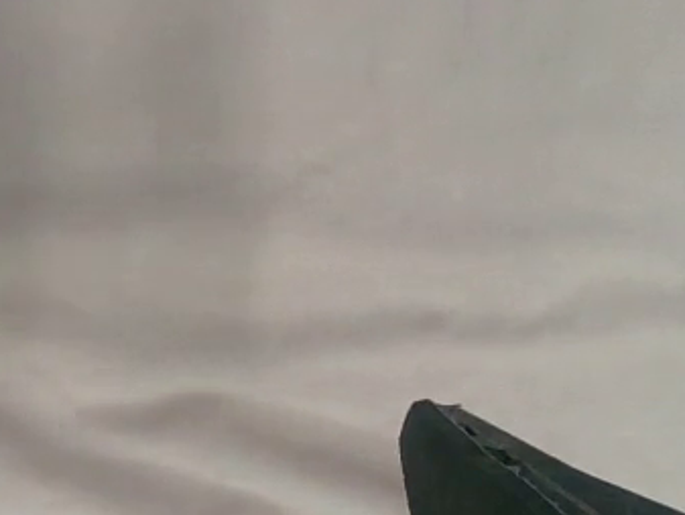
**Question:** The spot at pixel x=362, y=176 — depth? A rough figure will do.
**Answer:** 24 cm or so.

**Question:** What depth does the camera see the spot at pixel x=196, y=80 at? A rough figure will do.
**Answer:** Close to 21 cm.

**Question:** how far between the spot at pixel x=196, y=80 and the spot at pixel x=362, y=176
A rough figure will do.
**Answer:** I'd say 5 cm.

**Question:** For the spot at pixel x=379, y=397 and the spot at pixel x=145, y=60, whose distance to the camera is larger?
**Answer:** The spot at pixel x=379, y=397 is deeper.

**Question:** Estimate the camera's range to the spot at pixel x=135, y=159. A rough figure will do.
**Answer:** The depth is 21 cm.

